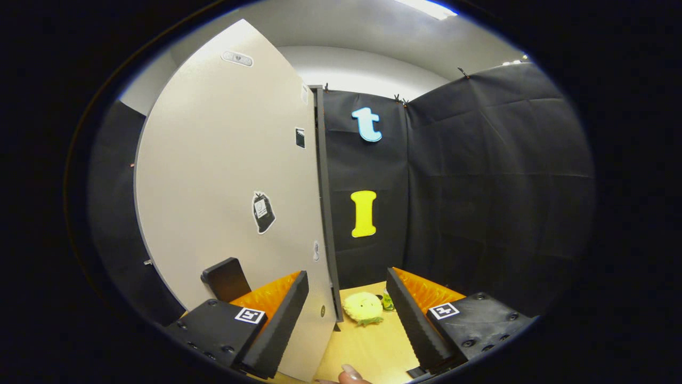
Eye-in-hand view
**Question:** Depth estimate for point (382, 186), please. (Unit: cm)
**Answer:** 118.2

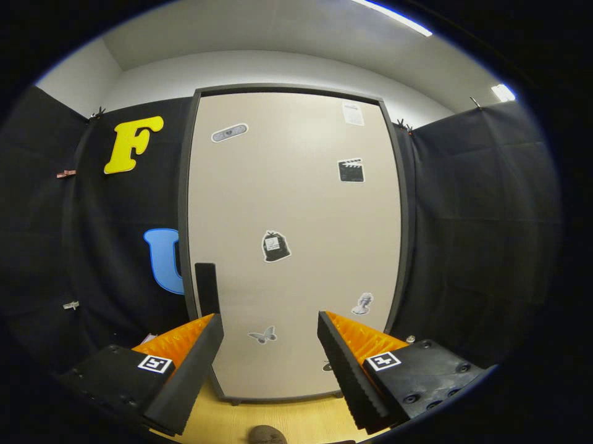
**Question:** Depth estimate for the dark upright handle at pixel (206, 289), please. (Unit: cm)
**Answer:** 25.7

